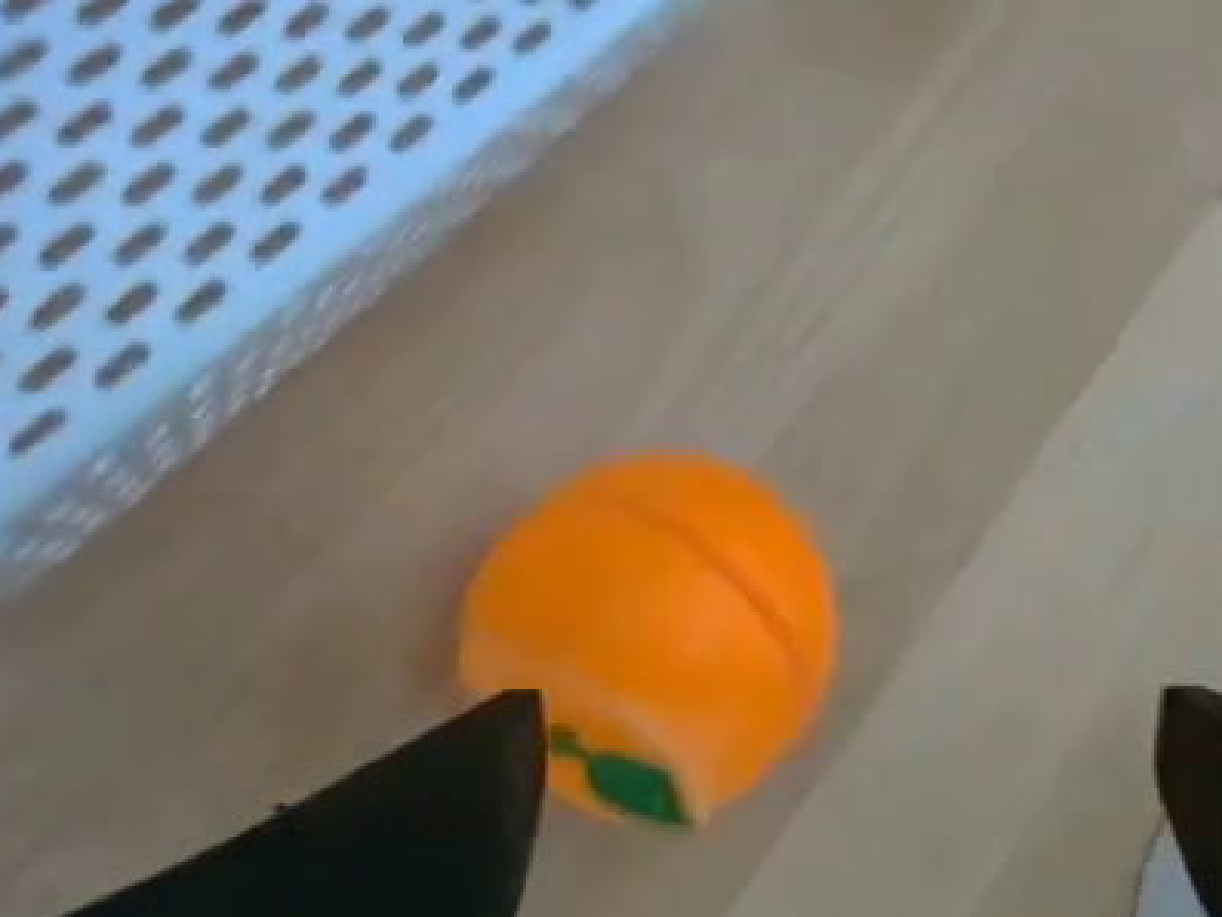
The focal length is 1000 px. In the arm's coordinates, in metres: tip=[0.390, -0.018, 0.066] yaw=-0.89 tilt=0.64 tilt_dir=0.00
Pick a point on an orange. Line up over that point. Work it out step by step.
Orange: at (647, 610)
Going straight down, the gripper lands at: (734, 720)
Gap right in the picture ≈ -0.014 m
Gap up in the picture ≈ 0.015 m
Picture right, in the arm's axes = (cos(yaw), sin(yaw)) = (cos(-0.89), sin(-0.89)) = (0.629, -0.777)
Picture up, in the arm's axes = (-sin(yaw), cos(yaw)) = (0.777, 0.629)
Move = gap right × picture right + gap up × picture up = -0.014 × (0.629, -0.777) + 0.015 × (0.777, 0.629) = (0.003, 0.020) m
Target = tip + move = (0.390, -0.018) + (0.003, 0.020) = (0.393, 0.002) m
Distance to move = √(0.003² + 0.020²) = 0.02022 m
Lined up already (within 0.02 m)? 0.02022 ≥ 0.02, so no
